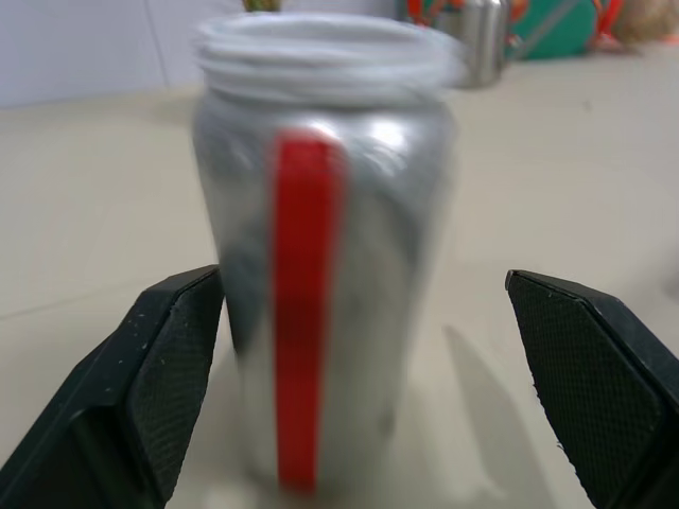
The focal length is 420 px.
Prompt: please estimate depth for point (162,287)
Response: 8 centimetres

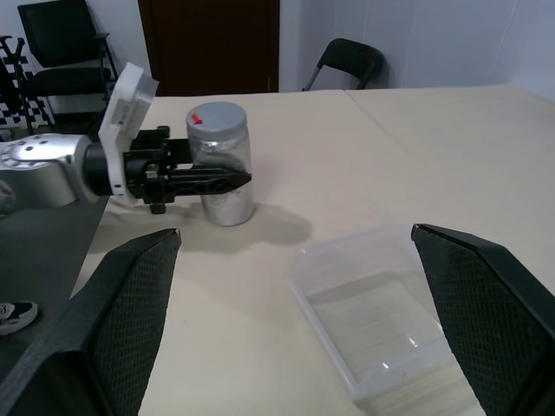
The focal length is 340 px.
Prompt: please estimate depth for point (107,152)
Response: 28 centimetres

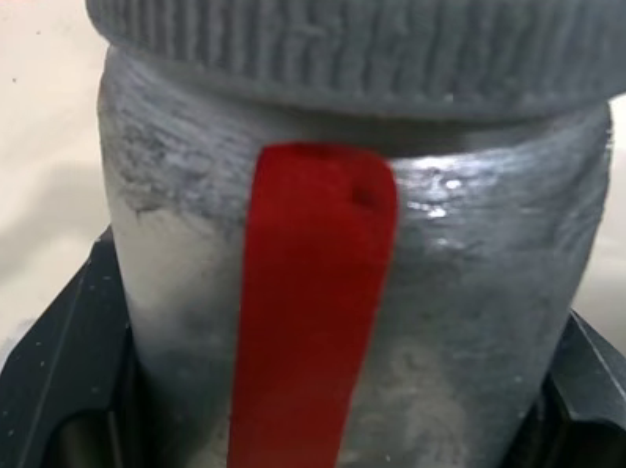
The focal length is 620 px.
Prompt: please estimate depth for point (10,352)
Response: 6 centimetres

